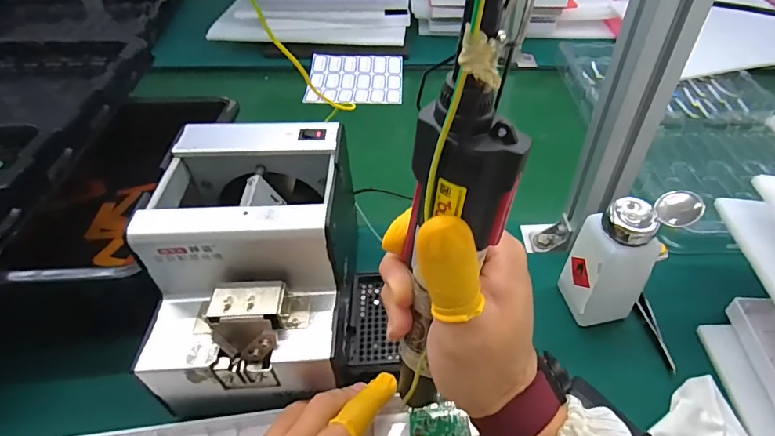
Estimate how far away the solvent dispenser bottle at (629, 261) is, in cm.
37.6
